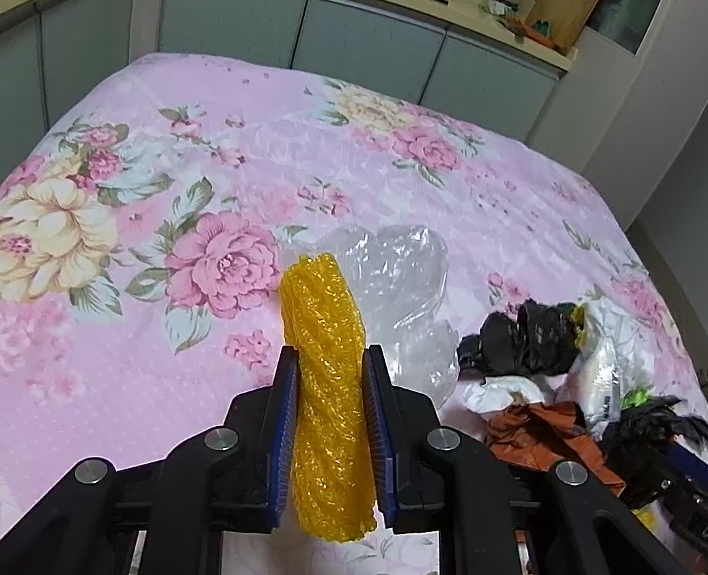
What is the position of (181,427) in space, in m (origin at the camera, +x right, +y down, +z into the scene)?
(-0.080, 0.067, 0.180)

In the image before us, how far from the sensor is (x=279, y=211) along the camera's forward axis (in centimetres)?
29.7

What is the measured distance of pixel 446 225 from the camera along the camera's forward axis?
0.351 m

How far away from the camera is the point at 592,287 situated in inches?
13.98

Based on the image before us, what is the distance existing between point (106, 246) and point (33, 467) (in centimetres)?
14.3

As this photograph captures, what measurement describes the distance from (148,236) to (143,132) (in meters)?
0.123

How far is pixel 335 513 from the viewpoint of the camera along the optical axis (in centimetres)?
10.1

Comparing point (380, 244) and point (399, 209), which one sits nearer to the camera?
point (380, 244)

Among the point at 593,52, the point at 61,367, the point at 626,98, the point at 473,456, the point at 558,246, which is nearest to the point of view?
the point at 473,456

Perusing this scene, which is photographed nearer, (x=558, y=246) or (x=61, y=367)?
(x=61, y=367)

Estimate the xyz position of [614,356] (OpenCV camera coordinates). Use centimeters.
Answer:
(15.4, 4.3, 21.3)

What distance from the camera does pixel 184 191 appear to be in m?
0.277

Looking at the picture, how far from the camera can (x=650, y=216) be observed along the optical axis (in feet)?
6.829

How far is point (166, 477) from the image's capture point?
6.2 centimetres

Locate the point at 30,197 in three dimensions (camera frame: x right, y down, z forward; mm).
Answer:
(-225, -59, 226)

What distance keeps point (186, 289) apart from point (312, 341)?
136 mm

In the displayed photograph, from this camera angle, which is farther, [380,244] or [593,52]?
[593,52]

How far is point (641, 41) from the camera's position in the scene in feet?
2.326

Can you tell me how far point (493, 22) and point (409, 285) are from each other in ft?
3.697

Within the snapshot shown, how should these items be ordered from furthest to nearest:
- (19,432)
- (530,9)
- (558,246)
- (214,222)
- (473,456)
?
1. (530,9)
2. (558,246)
3. (214,222)
4. (19,432)
5. (473,456)

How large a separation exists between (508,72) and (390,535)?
3.852 ft

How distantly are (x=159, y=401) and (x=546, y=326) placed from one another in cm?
21.3

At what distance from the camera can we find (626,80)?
0.781 metres
